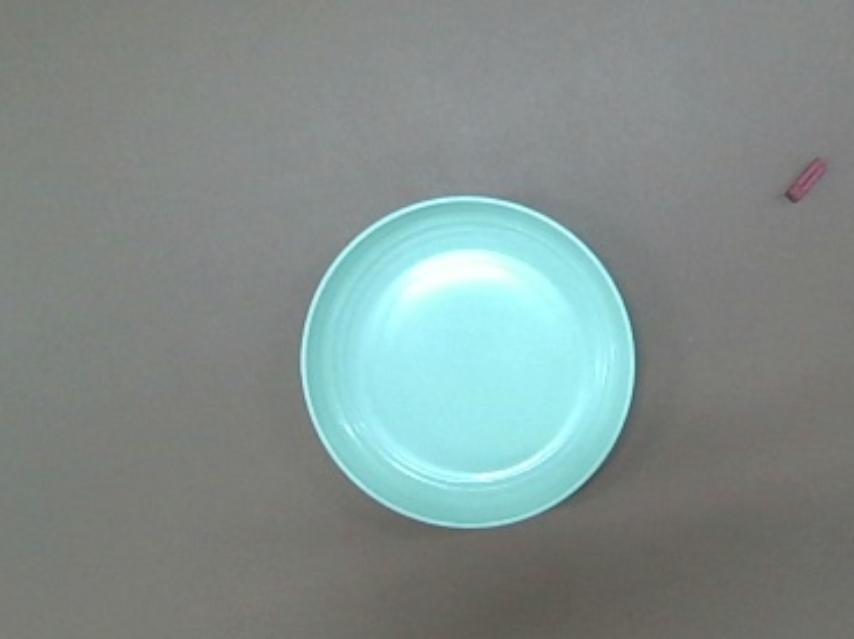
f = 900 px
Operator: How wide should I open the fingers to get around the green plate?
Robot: around 0.196 metres
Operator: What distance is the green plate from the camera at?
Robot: around 0.547 metres
